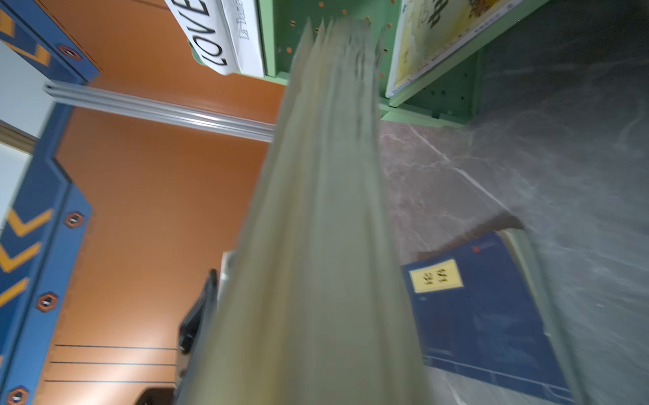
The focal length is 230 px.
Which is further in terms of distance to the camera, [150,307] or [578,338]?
[150,307]

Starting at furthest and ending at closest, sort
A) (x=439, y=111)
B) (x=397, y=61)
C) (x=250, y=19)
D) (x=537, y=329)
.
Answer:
(x=439, y=111) → (x=397, y=61) → (x=537, y=329) → (x=250, y=19)

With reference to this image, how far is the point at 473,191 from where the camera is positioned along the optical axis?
294mm

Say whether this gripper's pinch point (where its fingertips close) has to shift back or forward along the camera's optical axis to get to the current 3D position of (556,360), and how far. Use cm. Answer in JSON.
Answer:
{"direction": "forward", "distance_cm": 8.6}

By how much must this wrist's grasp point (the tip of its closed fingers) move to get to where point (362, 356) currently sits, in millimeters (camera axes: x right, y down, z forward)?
(14, -7, -28)

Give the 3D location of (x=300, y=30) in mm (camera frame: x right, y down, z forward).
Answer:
(-20, -187, 274)

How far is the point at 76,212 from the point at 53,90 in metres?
0.346

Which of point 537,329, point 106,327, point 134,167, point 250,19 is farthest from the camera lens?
point 134,167

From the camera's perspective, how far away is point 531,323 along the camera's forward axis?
0.648 ft

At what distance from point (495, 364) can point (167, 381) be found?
29.35 inches

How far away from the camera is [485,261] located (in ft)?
0.789

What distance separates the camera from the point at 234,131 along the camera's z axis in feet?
2.466

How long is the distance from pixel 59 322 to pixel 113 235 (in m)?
0.223

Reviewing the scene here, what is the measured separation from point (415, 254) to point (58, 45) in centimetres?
89.1

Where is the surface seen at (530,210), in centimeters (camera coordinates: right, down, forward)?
(21.1, 1.3, 22.4)

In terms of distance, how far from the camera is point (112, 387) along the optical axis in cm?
57.3

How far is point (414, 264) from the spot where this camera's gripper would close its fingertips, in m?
0.312

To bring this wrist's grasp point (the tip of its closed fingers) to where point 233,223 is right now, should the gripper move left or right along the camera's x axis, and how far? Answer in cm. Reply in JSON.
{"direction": "left", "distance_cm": 26.0}

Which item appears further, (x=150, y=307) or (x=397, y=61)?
(x=150, y=307)

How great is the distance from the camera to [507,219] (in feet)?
0.809

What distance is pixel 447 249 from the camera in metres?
0.324

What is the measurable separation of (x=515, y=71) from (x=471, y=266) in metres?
0.215

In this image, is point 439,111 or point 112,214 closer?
point 439,111

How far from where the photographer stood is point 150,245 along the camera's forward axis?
2.141 ft

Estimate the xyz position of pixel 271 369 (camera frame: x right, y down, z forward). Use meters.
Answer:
(-0.013, 0.047, 0.066)

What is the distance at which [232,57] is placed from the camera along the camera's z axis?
0.714 feet

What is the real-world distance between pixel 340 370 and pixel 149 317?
766mm
